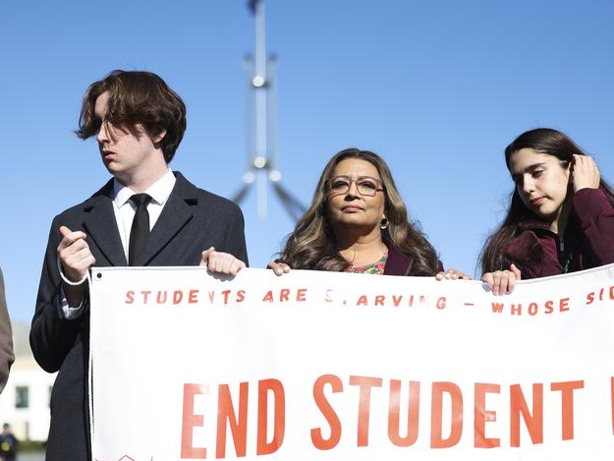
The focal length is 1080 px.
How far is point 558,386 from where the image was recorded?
4.94m

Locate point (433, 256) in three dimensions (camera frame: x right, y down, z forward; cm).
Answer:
(66, 13, 562)

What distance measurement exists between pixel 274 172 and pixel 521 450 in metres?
45.8

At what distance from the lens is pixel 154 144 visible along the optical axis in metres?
5.13

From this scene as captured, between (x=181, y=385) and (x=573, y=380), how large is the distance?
179cm

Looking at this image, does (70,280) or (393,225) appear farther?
(393,225)

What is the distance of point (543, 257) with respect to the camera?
17.5ft

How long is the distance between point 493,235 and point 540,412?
3.60 ft

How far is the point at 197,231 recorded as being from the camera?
509 centimetres

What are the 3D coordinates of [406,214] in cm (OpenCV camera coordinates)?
(53, -8, 572)

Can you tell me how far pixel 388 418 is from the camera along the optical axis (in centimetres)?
493

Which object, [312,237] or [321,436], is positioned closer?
[321,436]

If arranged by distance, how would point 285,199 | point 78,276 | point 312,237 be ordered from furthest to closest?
1. point 285,199
2. point 312,237
3. point 78,276

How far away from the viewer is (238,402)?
4915 mm

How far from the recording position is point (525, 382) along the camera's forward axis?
4.96m

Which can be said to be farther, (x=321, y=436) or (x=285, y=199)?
(x=285, y=199)

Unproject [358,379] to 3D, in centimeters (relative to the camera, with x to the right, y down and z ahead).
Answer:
(23, 69, 495)

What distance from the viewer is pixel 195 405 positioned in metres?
4.91

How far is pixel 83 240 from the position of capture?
4721 millimetres

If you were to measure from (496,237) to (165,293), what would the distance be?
5.81 ft

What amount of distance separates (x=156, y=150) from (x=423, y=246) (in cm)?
150

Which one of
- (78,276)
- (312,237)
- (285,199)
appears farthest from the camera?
(285,199)

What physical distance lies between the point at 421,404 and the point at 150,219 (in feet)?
4.99
